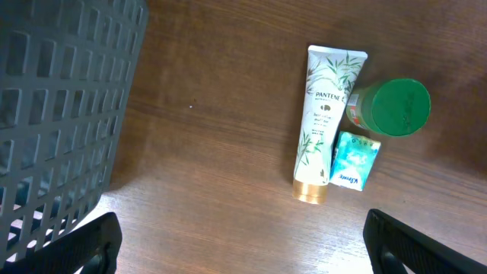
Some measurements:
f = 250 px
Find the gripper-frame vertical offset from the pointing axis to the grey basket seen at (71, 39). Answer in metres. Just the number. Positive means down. -0.057
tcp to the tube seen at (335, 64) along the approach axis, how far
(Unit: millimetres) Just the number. 265
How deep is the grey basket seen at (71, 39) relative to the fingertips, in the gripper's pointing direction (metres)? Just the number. 0.139
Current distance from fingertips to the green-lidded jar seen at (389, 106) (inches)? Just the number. 9.9
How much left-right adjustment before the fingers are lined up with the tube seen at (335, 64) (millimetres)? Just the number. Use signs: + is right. 121
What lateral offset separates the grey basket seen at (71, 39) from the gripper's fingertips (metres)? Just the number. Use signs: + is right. -0.137
